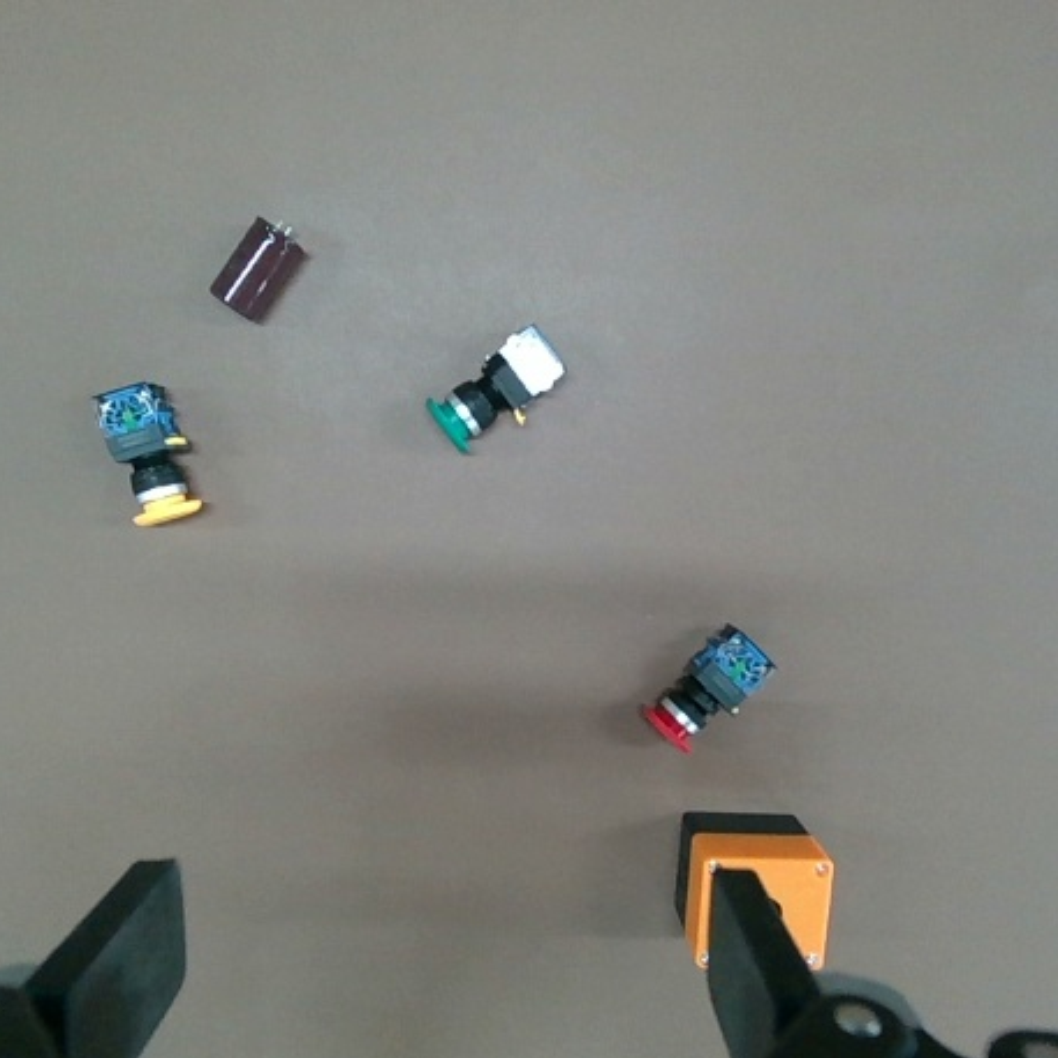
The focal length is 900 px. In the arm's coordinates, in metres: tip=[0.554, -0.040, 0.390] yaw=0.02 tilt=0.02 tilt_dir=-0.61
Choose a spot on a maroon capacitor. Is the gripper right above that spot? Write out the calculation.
Maroon capacitor: at (267, 255)
Where the gripper would land: (480, 576)
Offset right in the picture ~ -0.116 m
Offset up in the picture ~ 0.186 m
Picture right, in the arm's axes = (cos(yaw), sin(yaw)) = (cos(0.02), sin(0.02)) = (1.000, 0.020)
Picture up, in the arm's axes = (-sin(yaw), cos(yaw)) = (-0.020, 1.000)
Move = offset right * picture right + offset up * picture up = -0.116 * (1.000, 0.020) + 0.186 * (-0.020, 1.000) = (-0.120, 0.184) m
New position = tip + move = (0.554, -0.040) + (-0.120, 0.184) = (0.434, 0.144) m
Distance to move = sqrt((-0.120)**2 + 0.184**2) = 0.220 m
Lined up (within 0.02 m)? 0.220 >= 0.02, so no
